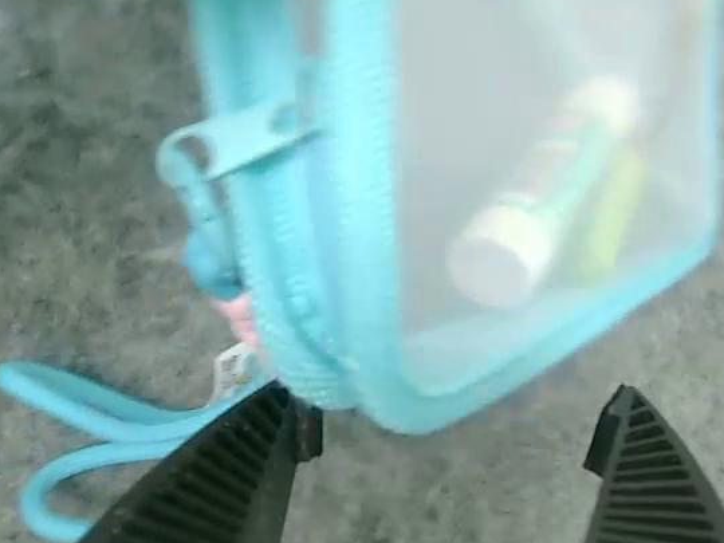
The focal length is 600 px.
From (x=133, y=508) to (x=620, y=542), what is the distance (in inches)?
2.70

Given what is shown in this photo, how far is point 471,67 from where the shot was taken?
18.9 cm

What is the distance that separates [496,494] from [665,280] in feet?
0.35

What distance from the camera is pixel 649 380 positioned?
0.23 m

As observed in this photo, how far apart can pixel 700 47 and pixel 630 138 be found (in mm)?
57

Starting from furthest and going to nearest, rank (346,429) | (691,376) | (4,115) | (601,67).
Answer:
(691,376), (601,67), (346,429), (4,115)

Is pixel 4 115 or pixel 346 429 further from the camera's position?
pixel 346 429

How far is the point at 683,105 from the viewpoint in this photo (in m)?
0.23

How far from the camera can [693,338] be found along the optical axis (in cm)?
24.1

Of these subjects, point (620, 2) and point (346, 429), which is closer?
point (346, 429)

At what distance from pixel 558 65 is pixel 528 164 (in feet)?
0.12

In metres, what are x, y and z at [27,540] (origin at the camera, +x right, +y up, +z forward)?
(-0.088, -0.071, 0.159)

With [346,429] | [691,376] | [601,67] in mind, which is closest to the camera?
[346,429]

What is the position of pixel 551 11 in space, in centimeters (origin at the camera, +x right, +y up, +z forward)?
(6.4, 8.7, 20.5)

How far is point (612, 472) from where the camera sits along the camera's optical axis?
9.8 centimetres

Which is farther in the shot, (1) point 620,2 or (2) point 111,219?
(1) point 620,2

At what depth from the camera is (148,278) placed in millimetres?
171

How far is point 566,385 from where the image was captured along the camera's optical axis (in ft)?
0.72

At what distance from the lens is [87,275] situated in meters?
0.17

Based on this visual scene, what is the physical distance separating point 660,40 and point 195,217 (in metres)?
0.18

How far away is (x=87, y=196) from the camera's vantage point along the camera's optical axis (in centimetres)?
16.7

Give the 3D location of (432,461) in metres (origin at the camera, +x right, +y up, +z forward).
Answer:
(0.023, -0.063, 0.199)

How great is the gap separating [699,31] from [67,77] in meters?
0.23
